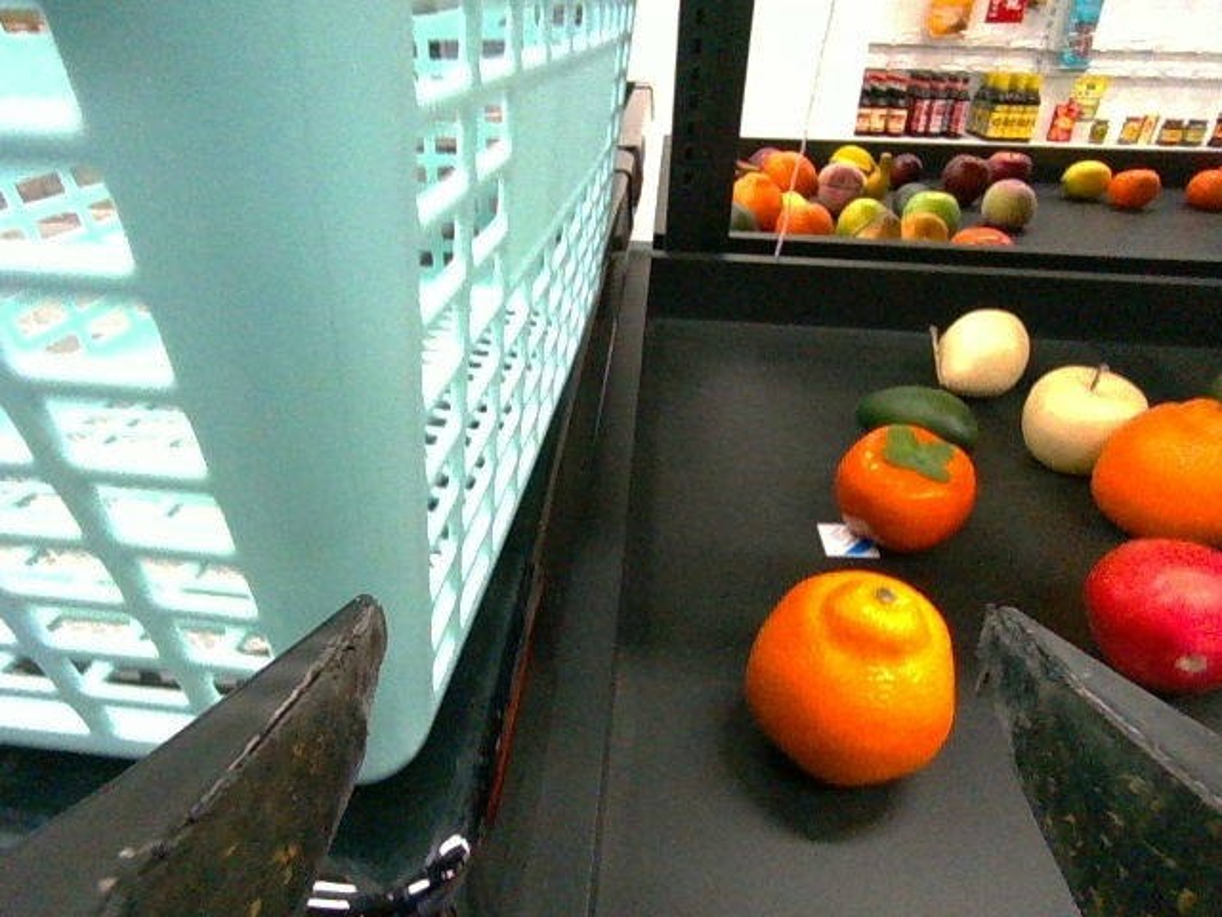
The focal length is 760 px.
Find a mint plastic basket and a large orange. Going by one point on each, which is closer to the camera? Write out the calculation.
Mint plastic basket: at (289, 342), depth ~ 11.4 cm
Large orange: at (852, 677), depth ~ 30.2 cm
Depths: 11.4 < 30.2
Closer: mint plastic basket
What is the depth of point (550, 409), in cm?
34.2
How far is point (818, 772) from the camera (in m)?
0.320
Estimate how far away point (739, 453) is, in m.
0.617
